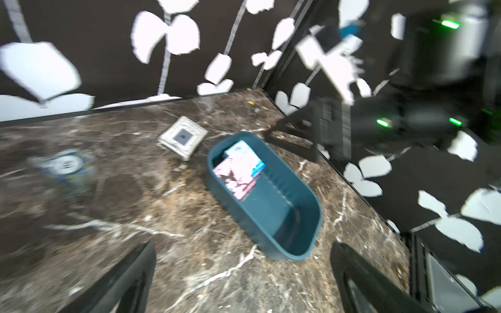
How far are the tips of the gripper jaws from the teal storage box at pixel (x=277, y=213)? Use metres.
0.318 m
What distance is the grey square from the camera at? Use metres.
0.379 m
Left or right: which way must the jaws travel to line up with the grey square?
left
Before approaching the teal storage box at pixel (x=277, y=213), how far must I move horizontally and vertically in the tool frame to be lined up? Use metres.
right 0.070 m, then down 0.206 m
